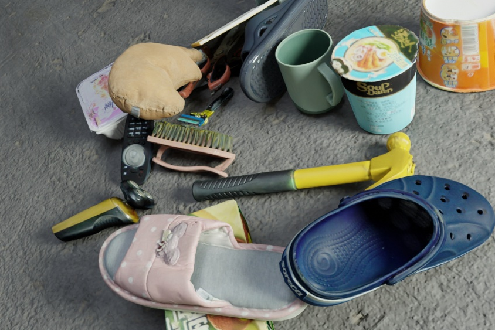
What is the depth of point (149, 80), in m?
0.863
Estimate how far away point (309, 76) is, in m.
0.750
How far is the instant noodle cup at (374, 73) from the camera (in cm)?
72.8
